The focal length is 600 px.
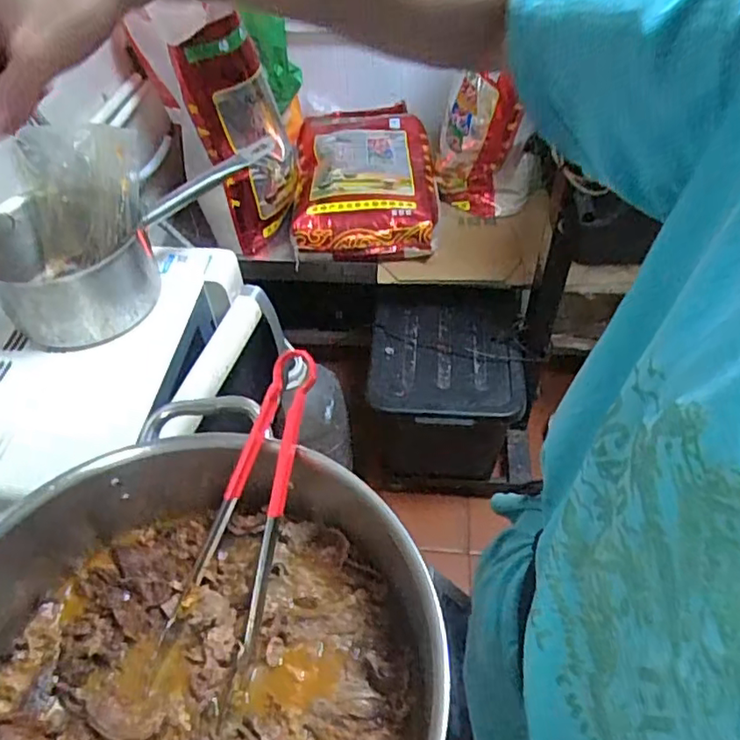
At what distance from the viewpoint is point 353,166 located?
170.5 centimetres

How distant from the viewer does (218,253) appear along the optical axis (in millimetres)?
902

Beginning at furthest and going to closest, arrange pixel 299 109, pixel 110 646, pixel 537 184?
1. pixel 299 109
2. pixel 537 184
3. pixel 110 646

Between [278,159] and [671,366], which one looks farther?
[278,159]

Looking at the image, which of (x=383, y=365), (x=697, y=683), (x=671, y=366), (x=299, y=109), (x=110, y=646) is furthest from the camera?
(x=299, y=109)

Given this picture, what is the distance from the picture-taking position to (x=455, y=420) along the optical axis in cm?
135.5

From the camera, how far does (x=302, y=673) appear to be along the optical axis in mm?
487

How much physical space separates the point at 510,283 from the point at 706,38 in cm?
123.5

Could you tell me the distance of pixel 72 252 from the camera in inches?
34.24

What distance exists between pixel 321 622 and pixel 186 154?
1.44 metres

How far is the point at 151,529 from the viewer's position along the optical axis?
0.57 meters

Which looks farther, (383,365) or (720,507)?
(383,365)

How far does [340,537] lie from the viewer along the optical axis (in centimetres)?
54.7

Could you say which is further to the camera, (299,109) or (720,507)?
(299,109)

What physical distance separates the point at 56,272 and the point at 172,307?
163mm

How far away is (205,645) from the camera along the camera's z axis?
48.9cm

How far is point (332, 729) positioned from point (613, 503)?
0.29m

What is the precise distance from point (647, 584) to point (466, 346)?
1.22 m

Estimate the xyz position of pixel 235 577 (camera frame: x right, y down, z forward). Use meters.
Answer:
(-0.120, 0.185, 0.539)

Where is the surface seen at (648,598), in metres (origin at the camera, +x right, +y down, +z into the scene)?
(0.130, 0.107, 0.283)

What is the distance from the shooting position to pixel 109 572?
0.54 m

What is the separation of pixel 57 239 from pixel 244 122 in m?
0.69

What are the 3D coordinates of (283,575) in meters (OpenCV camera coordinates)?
(-0.077, 0.184, 0.540)
